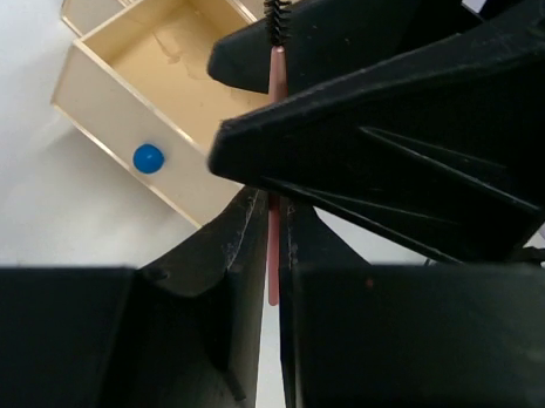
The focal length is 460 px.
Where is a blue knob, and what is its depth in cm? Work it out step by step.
Pixel: (148, 156)
Edge pixels: (137, 148), (158, 169)
Size in the image = √((158 − 137)² + (169 − 148)²) = 30 px
True size ≈ 1.8 cm
Depth = focal length × true size ÷ size in the image = 460 × 1.8 ÷ 30 = 27.6 cm
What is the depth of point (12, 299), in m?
0.033
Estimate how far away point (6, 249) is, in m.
0.321
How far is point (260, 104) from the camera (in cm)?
40.6
